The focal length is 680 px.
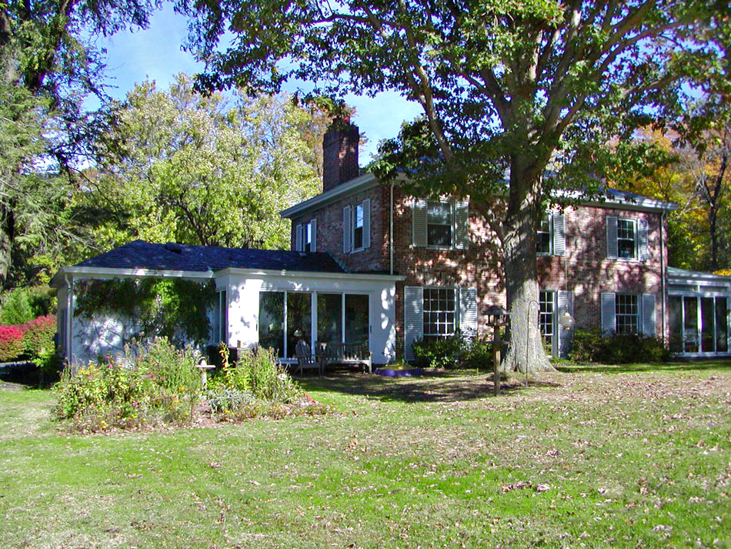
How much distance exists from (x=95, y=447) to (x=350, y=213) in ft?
46.0

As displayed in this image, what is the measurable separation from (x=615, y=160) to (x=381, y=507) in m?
10.6

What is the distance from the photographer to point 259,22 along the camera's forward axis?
14070 millimetres

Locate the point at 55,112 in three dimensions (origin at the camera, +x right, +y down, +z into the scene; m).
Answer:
(-8.90, -4.64, 19.45)

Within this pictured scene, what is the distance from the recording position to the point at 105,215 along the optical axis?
72.0 ft

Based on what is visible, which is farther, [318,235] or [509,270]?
[318,235]

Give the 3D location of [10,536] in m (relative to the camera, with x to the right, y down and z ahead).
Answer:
(-2.80, 2.06, 5.34)

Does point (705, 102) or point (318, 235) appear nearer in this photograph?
point (705, 102)

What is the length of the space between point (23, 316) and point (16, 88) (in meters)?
17.9

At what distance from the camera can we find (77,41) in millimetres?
19797

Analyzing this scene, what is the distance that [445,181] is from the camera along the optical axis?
51.7 feet

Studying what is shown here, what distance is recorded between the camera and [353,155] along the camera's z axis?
2341cm

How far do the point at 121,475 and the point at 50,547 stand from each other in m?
2.18

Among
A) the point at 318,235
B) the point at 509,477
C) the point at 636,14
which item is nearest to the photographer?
the point at 509,477

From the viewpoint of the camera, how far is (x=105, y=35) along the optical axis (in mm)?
21203

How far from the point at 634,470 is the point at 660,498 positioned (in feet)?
3.14

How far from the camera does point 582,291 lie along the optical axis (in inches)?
912

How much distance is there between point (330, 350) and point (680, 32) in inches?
471

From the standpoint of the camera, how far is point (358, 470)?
24.4 feet

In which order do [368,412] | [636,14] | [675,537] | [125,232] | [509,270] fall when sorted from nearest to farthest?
1. [675,537]
2. [368,412]
3. [636,14]
4. [509,270]
5. [125,232]

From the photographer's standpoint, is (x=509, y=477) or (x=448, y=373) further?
(x=448, y=373)

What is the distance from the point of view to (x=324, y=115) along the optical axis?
3738 cm

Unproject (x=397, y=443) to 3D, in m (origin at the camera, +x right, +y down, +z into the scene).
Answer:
(0.41, 2.15, 8.65)
